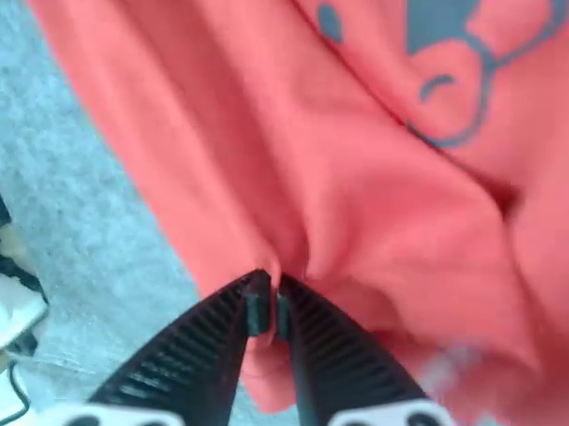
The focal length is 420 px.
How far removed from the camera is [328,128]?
114mm

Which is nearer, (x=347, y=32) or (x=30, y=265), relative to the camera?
(x=347, y=32)

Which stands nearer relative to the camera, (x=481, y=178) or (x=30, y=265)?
(x=481, y=178)

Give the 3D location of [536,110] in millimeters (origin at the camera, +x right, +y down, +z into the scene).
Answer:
(59, -24, 97)

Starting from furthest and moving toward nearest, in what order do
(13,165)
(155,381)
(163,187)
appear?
1. (13,165)
2. (163,187)
3. (155,381)

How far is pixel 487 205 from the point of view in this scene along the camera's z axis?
0.360 ft

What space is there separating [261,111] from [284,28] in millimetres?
24

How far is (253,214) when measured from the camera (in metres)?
0.13

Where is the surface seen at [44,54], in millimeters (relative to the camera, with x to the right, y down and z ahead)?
(-84, -55, 149)

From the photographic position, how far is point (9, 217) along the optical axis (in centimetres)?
20.4

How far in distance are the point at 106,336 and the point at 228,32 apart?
7.03 inches

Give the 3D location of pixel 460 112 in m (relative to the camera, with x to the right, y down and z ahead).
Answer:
(0.043, -0.025, 0.102)

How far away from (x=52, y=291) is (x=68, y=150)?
91 millimetres

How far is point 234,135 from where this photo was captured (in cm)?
12.8

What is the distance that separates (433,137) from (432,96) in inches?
0.42

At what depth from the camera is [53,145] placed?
0.556ft

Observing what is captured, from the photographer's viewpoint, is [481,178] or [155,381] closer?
[155,381]

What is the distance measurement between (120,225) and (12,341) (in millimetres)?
142

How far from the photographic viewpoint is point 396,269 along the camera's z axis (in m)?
0.13

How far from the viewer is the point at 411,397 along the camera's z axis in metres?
0.08

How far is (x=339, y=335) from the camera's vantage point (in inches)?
3.98

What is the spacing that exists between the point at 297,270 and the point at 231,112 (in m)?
0.06

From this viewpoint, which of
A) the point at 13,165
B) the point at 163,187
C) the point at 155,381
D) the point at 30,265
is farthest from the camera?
the point at 30,265
